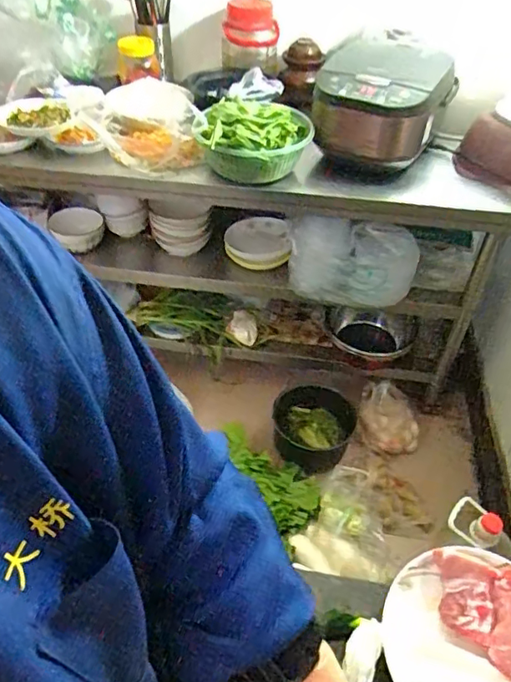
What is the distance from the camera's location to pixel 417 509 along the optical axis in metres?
1.511

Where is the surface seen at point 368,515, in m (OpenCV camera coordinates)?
(0.311, 0.478, 1.455)

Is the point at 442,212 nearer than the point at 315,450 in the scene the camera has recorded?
Yes

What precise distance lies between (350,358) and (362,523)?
50.1 centimetres

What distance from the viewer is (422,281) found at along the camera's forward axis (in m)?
1.548

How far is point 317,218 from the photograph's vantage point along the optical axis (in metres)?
1.314

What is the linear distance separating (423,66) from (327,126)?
29.0 cm

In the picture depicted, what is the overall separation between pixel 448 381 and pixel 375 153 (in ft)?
2.743

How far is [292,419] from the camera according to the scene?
1.697m

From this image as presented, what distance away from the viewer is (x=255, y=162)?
3.672 ft

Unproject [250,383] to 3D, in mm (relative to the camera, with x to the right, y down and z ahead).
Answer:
(-15, 140, 1759)

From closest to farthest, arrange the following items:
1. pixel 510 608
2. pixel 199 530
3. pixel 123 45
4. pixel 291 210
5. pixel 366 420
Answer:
pixel 199 530 < pixel 510 608 < pixel 291 210 < pixel 123 45 < pixel 366 420

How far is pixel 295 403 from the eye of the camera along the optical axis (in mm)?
1714

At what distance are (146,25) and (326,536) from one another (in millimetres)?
1453

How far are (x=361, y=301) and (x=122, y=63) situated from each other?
36.14 inches

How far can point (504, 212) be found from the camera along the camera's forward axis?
122.8 cm

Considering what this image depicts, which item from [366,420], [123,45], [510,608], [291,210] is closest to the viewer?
[510,608]

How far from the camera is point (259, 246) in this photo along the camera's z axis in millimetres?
1538

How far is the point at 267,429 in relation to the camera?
1693 mm

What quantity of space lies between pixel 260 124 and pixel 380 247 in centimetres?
41.8

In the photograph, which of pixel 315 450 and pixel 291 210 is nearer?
pixel 291 210

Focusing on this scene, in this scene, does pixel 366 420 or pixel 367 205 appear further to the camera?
pixel 366 420

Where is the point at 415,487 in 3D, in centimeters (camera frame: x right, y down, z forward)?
(47.6, 43.6, 157.6)
